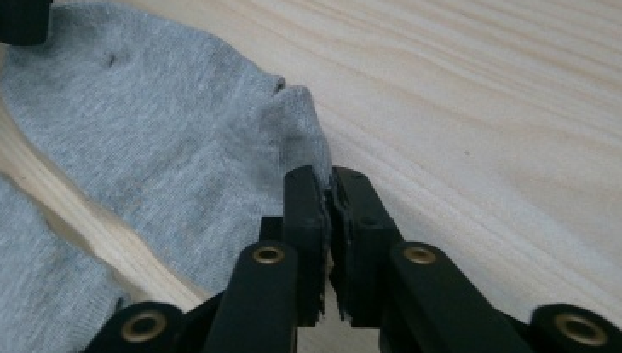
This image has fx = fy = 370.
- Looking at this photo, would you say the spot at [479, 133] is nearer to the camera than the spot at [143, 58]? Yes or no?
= yes
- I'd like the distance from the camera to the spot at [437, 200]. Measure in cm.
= 12.6
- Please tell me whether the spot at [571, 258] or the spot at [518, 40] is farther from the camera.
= spot at [518, 40]
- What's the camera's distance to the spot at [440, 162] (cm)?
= 13.1
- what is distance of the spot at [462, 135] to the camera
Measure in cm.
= 13.4
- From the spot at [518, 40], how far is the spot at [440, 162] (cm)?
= 6.3
